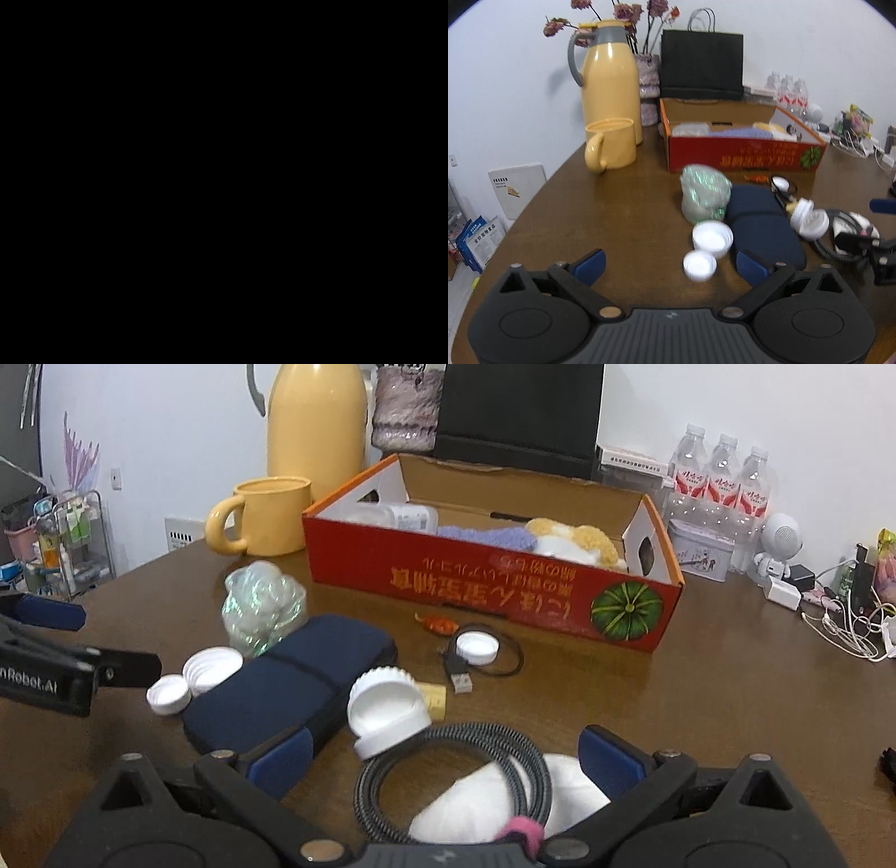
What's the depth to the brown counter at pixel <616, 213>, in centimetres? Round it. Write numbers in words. twenty-six centimetres
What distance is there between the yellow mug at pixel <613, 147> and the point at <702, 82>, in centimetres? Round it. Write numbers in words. forty centimetres
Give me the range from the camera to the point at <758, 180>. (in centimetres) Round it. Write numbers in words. thirty-two centimetres
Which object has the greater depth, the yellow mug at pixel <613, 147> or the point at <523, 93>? the point at <523, 93>
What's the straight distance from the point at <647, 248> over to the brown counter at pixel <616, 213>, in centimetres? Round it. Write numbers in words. eight centimetres
